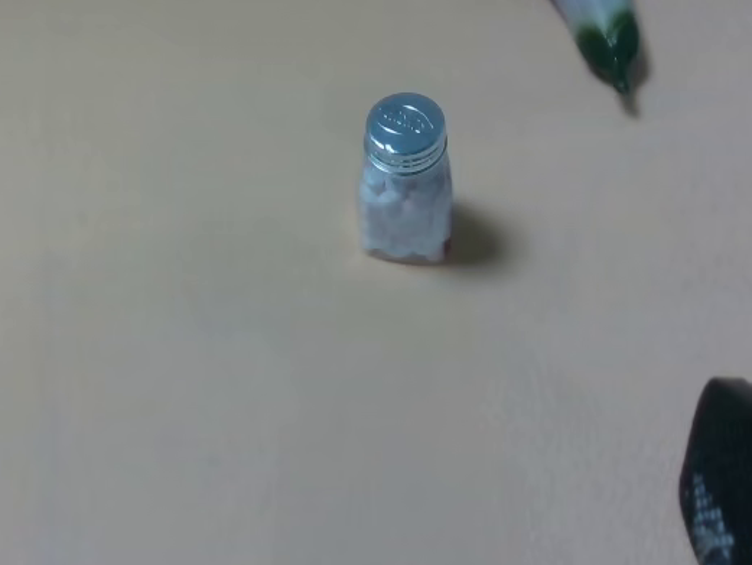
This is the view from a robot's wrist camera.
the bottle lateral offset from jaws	0.041 m right.
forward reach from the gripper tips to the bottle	0.221 m.
